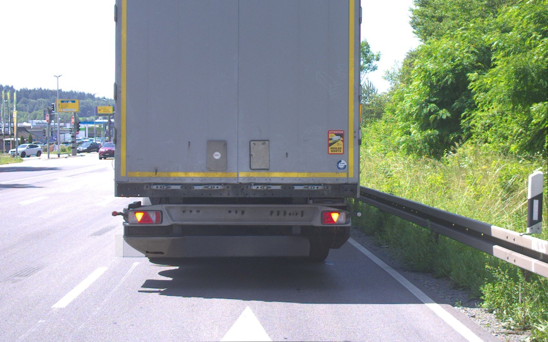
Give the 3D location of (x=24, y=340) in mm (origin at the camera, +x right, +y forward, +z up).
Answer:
(-1957, 7728, -1359)

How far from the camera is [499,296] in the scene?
9221mm

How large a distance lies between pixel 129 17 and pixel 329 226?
298 centimetres

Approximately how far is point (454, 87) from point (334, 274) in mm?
20041

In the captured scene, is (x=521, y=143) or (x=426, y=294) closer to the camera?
(x=426, y=294)

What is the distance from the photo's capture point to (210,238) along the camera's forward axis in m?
11.2

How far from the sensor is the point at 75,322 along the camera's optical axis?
867 cm

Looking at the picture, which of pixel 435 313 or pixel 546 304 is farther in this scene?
pixel 435 313

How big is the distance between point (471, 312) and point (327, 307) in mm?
1402

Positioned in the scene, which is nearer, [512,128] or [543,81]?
[543,81]

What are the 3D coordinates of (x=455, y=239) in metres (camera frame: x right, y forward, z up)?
(2.17, 11.58, -0.85)

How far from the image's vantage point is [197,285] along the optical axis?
10.6 meters

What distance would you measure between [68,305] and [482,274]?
14.9 ft

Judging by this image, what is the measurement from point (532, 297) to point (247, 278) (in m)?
3.95

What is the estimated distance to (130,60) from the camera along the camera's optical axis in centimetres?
1003

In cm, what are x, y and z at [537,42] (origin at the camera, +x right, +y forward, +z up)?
(633, 2337, 297)

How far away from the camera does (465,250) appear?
12539 millimetres

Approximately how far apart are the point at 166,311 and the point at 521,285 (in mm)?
3353

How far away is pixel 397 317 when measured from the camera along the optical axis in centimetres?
892

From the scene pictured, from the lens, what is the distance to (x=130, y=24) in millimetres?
9995

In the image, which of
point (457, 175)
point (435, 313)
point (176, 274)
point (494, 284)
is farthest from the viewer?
point (457, 175)

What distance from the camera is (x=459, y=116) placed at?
30.7 m

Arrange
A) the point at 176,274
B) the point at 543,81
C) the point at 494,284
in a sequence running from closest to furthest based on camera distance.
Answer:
the point at 494,284 < the point at 176,274 < the point at 543,81
